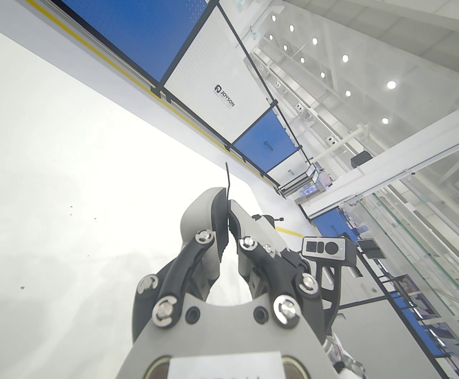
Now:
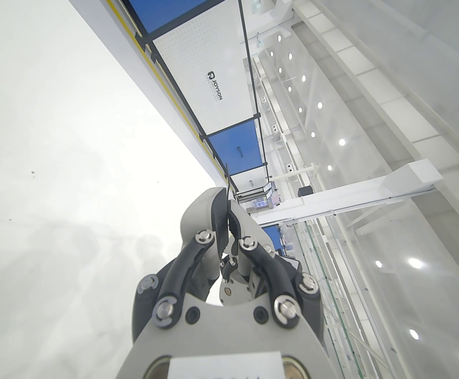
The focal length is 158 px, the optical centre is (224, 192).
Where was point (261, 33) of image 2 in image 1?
[254, 24]
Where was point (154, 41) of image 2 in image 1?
[164, 85]
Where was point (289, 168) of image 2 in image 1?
[332, 141]
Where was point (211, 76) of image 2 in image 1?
[218, 90]
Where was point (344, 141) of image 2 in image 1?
[394, 82]
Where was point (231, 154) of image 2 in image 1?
[261, 150]
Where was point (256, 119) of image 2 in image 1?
[274, 107]
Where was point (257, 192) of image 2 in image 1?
[301, 180]
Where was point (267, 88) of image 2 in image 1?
[278, 72]
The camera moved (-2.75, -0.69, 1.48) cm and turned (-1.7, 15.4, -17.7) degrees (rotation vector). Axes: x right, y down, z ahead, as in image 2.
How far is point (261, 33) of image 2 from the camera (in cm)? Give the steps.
Same point in image 1: (254, 24)
Lens distortion: small
With the camera's turn undone = (254, 24) rotated by (1.7, -15.4, 17.7) degrees = (261, 34)
Parallax in y = 34 − 33 = 1 px, too small to triangulate
Depth ≈ 432.2 cm
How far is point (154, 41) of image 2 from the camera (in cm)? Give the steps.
Same point in image 1: (164, 85)
Lens distortion: small
With the camera's turn undone = (164, 85) rotated by (1.7, -15.4, 17.7) degrees = (152, 42)
Parallax in x = 152 − 154 = -2 px, too small to triangulate
Depth ≈ 141.0 cm
